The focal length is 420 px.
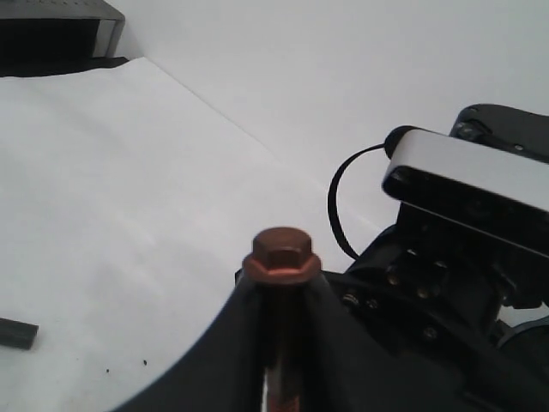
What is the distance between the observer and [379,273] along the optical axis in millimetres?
185

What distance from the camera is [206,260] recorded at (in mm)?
473

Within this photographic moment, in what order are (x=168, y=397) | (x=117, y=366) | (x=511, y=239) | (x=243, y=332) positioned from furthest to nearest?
(x=117, y=366)
(x=511, y=239)
(x=243, y=332)
(x=168, y=397)

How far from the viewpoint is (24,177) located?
0.434 metres

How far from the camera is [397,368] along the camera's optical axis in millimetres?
72

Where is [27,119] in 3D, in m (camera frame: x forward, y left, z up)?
(0.503, 0.292, 0.080)

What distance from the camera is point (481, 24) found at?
587 millimetres

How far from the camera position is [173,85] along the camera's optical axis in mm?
775

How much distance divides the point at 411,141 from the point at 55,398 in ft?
0.957

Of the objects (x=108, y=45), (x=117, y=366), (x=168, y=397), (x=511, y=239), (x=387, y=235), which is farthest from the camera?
(x=108, y=45)

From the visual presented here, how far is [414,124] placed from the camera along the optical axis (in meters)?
0.665

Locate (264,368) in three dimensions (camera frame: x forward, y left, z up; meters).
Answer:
(0.106, 0.003, -0.045)

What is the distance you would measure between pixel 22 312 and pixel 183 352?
131mm

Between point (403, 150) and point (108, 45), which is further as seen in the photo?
point (108, 45)

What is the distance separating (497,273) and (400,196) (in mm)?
65

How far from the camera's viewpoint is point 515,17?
57.1 centimetres

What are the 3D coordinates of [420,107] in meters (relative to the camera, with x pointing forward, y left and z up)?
(0.653, -0.223, 0.123)

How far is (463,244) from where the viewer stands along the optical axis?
0.187m

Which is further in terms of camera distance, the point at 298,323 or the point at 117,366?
the point at 117,366

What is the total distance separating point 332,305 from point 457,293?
107 millimetres

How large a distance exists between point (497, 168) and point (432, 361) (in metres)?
0.077

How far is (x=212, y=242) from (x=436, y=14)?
0.442 meters

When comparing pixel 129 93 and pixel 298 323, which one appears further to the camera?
pixel 129 93
